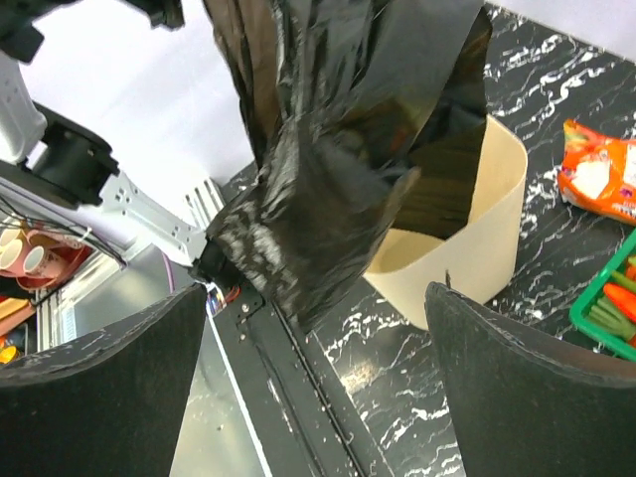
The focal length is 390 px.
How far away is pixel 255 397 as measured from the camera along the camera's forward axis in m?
0.647

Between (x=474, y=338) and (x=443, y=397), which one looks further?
(x=443, y=397)

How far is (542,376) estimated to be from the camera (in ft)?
0.237

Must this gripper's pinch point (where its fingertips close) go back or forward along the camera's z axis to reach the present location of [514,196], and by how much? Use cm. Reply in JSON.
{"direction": "forward", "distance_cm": 20.6}

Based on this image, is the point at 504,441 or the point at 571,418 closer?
the point at 571,418

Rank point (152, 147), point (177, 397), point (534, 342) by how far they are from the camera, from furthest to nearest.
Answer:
1. point (152, 147)
2. point (177, 397)
3. point (534, 342)

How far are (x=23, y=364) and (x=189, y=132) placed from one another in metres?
0.870

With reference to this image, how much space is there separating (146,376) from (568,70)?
0.839 meters

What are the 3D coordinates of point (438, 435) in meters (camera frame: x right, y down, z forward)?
(0.156, 0.258, 0.517)

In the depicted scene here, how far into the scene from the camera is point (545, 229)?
1.907 ft

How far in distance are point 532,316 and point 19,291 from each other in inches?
46.87

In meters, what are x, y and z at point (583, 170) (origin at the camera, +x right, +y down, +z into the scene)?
(0.383, -0.106, 0.564)

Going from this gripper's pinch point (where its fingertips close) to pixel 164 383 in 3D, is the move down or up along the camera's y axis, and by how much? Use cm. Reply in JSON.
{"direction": "down", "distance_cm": 2.0}

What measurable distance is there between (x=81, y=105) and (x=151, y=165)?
18.5cm

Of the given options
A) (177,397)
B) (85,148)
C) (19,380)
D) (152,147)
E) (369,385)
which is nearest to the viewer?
(19,380)

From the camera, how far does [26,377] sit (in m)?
0.063

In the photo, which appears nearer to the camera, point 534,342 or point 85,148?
point 534,342

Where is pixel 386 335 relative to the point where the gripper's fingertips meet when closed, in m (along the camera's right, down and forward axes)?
(0.102, 0.126, 0.460)

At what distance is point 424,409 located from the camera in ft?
1.766

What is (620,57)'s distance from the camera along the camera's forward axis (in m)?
0.659

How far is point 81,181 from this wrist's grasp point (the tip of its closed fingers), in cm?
42.2

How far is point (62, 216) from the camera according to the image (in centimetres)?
83.0

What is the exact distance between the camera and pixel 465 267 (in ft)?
1.414

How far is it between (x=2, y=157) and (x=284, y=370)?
47.8 centimetres

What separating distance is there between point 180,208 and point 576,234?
82.9 centimetres

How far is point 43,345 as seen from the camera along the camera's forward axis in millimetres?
939

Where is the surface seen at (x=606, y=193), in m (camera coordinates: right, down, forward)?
(0.393, -0.068, 0.531)
